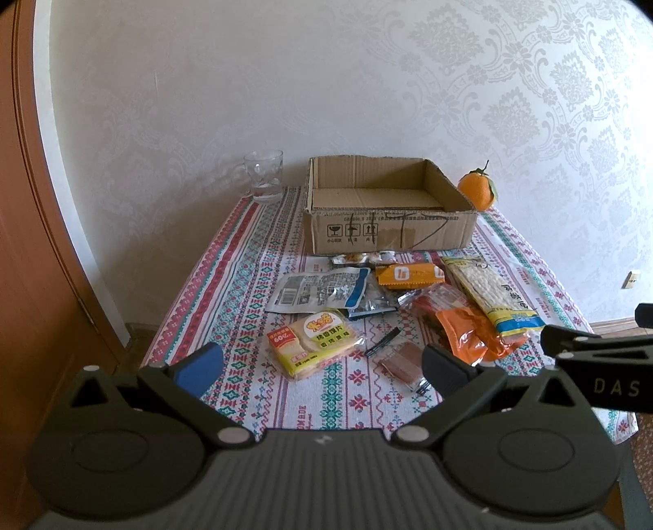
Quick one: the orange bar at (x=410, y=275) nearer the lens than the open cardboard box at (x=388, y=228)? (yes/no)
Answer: Yes.
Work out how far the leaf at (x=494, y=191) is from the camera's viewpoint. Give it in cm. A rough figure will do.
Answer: 53 centimeters.
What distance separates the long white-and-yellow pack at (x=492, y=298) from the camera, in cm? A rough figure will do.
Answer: 30 centimeters.
